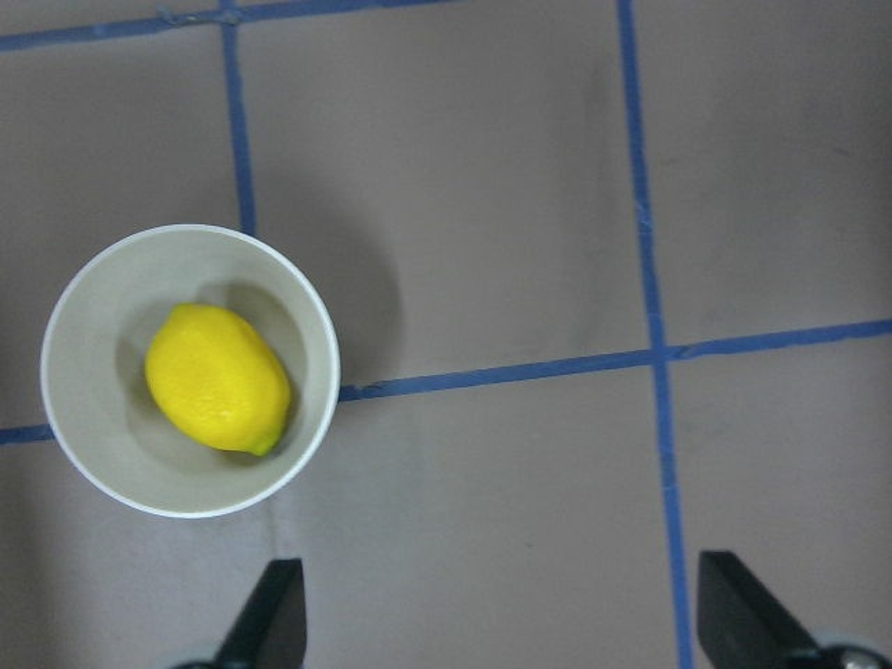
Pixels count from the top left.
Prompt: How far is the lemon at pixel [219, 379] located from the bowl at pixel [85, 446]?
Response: I get 7.7 cm.

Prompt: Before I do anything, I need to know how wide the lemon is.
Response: About 8.5 cm across.

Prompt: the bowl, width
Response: About 15.1 cm.

